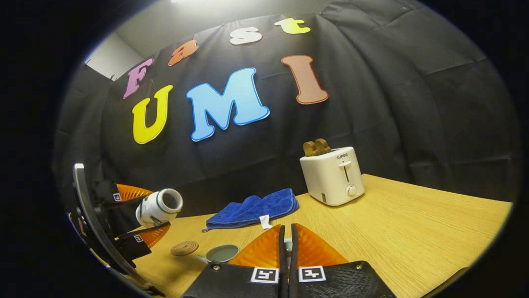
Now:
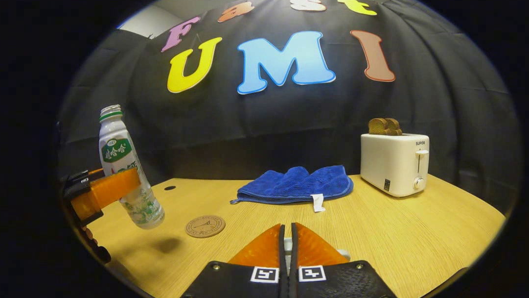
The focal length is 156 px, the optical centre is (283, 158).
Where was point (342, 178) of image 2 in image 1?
[287, 199]
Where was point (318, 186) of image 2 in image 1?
[267, 208]
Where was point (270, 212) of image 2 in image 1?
[231, 234]
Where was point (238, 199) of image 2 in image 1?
[207, 228]
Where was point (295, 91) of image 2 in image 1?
[238, 132]
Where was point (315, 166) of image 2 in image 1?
[266, 193]
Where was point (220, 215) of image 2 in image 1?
[195, 240]
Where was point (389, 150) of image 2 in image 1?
[316, 168]
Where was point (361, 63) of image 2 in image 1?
[293, 91]
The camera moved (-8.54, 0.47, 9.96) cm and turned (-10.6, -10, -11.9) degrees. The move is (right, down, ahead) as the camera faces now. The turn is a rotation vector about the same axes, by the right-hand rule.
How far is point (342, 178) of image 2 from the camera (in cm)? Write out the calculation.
Same point in image 1: (287, 199)
Lens distortion: too large to triangulate
Depth: about 41.0 cm
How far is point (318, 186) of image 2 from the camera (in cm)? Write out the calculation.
Same point in image 1: (267, 208)
Lens distortion: too large to triangulate
Depth: about 38.8 cm
